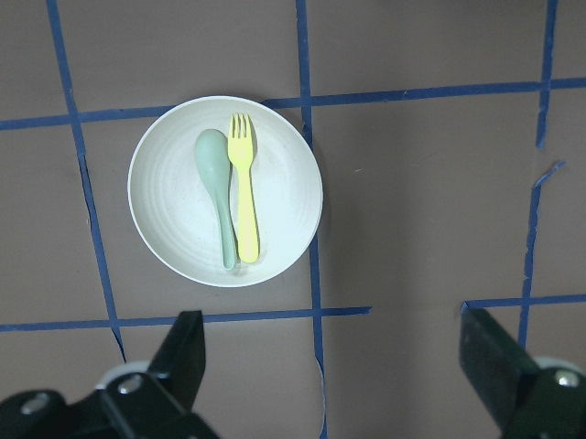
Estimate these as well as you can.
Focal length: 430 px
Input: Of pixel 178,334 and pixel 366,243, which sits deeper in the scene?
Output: pixel 366,243
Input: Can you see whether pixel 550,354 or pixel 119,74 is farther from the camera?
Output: pixel 550,354
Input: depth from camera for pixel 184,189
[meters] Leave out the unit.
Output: 0.457
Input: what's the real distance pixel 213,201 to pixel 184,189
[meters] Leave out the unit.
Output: 0.035
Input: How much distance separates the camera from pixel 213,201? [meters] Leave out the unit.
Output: 0.451
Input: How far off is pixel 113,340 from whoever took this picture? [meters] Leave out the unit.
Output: 0.508
